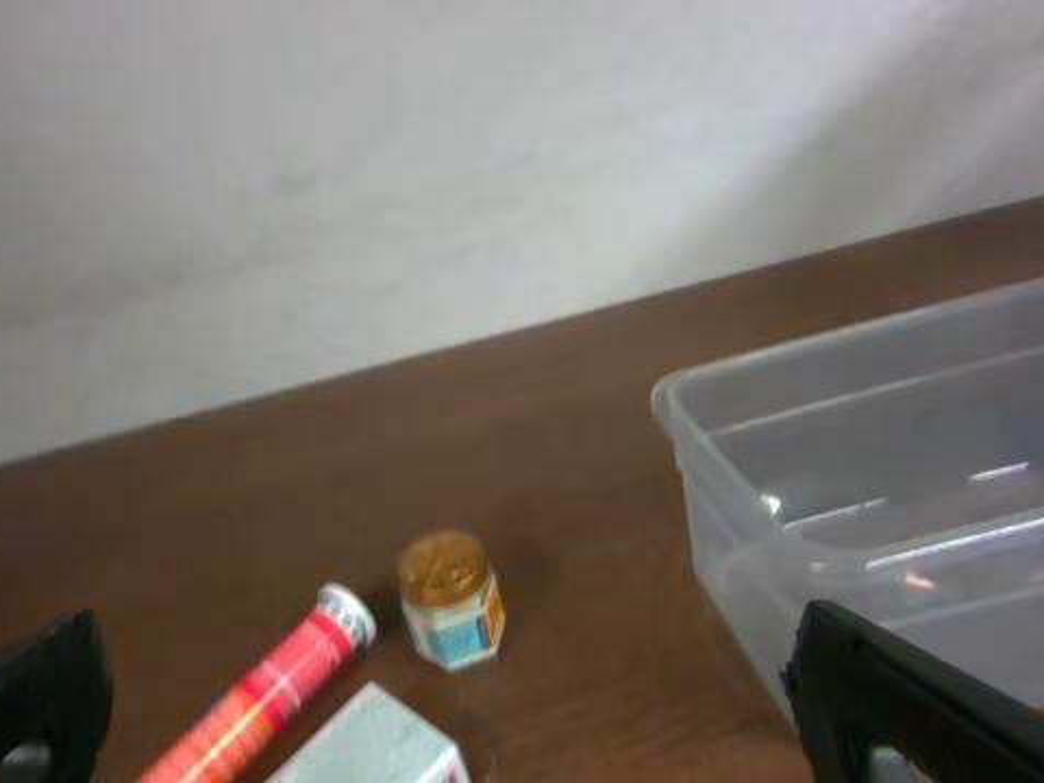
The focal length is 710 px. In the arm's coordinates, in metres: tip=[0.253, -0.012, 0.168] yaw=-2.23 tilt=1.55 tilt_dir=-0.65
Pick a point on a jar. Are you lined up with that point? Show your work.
Jar: pixel (451, 599)
Where the gripper would land, going straight down: below the image
Error right in the image: about -0.032 m
Error up in the image: about 0.155 m
Image right, in the arm's axes = (cos(yaw), sin(yaw)) = (cos(-2.23), sin(-2.23)) = (-0.612, -0.790)
Image up, in the arm's axes = (-sin(yaw), cos(yaw)) = (0.790, -0.612)
Move = error right * image right + error up * image up = -0.032 * (-0.612, -0.790) + 0.155 * (0.790, -0.612) = (0.142, -0.070) m
Goal = tip + move = (0.253, -0.012) + (0.142, -0.070) = (0.395, -0.082) m
Distance to move = sqrt(0.142^2 + (-0.070)^2) = 0.158 m
Lined up (within 0.02 m)? 0.158 >= 0.02, so no
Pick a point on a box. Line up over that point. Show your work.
Box: pixel (916, 446)
Where the gripper would land, going straight down: below the image
Error right in the image: about 0.192 m
Error up in the image: about 0.217 m
Image right, in the arm's axes = (cos(yaw), sin(yaw)) = (cos(-2.23), sin(-2.23)) = (-0.612, -0.790)
Image up, in the arm's axes = (-sin(yaw), cos(yaw)) = (0.790, -0.612)
Move = error right * image right + error up * image up = 0.192 * (-0.612, -0.790) + 0.217 * (0.790, -0.612) = (0.054, -0.284) m
Goal = tip + move = (0.253, -0.012) + (0.054, -0.284) = (0.307, -0.296) m
Distance to move = sqrt(0.054^2 + (-0.284)^2) = 0.289 m
Lined up to begin with (within 0.02 m)? 0.289 >= 0.02, so no
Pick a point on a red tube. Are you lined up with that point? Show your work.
Red tube: pixel (225, 740)
Where the gripper would land, going straight down: below the image
Error right in the image: about -0.127 m
Error up in the image: about 0.115 m
Image right, in the arm's axes = (cos(yaw), sin(yaw)) = (cos(-2.23), sin(-2.23)) = (-0.612, -0.790)
Image up, in the arm's axes = (-sin(yaw), cos(yaw)) = (0.790, -0.612)
Move = error right * image right + error up * image up = -0.127 * (-0.612, -0.790) + 0.115 * (0.790, -0.612) = (0.169, 0.030) m
Goal = tip + move = (0.253, -0.012) + (0.169, 0.030) = (0.422, 0.018) m
Distance to move = sqrt(0.169^2 + 0.030^2) = 0.172 m
Lined up (within 0.02 m)? 0.172 >= 0.02, so no
